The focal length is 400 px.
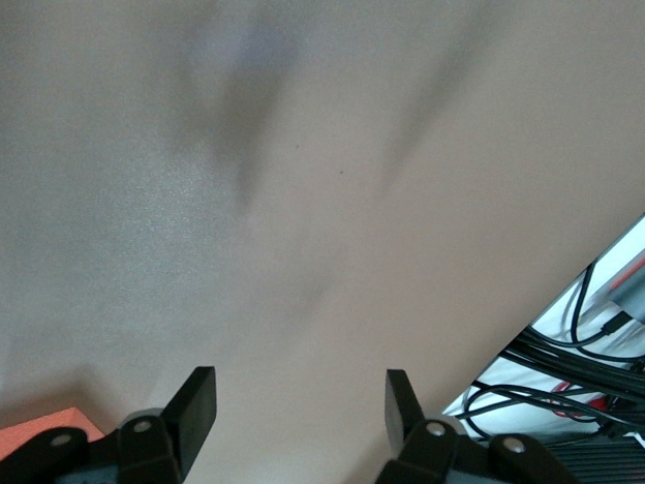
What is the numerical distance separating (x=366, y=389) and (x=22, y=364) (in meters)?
0.23

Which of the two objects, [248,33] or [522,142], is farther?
[522,142]

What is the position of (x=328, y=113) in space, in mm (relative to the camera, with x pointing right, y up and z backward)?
(3, 62, -192)

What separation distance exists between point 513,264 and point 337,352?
13.3cm

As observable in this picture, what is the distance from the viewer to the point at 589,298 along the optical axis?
31.2cm

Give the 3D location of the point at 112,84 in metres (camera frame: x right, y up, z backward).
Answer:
(-0.089, 0.067, -0.170)

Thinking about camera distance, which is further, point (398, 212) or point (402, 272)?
point (402, 272)

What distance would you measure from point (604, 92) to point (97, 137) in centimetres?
25.4

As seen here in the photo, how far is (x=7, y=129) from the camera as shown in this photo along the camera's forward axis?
0.17 meters

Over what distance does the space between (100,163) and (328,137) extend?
0.355 ft

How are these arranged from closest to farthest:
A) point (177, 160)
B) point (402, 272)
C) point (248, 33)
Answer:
point (248, 33) → point (177, 160) → point (402, 272)

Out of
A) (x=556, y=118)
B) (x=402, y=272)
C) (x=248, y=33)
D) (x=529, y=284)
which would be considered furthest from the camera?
(x=529, y=284)

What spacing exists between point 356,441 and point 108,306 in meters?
0.23

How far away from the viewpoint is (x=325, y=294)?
0.25m

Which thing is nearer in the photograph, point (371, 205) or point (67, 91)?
point (67, 91)

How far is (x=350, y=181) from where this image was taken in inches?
8.39

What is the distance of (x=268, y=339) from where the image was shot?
0.26m

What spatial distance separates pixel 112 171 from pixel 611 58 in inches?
9.97

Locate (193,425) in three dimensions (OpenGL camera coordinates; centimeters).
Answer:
(-4.2, -6.0, -13.0)

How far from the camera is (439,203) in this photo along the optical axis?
0.753ft

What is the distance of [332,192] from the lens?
21.5 cm

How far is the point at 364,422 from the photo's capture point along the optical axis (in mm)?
331

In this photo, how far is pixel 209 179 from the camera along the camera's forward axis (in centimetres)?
20.0
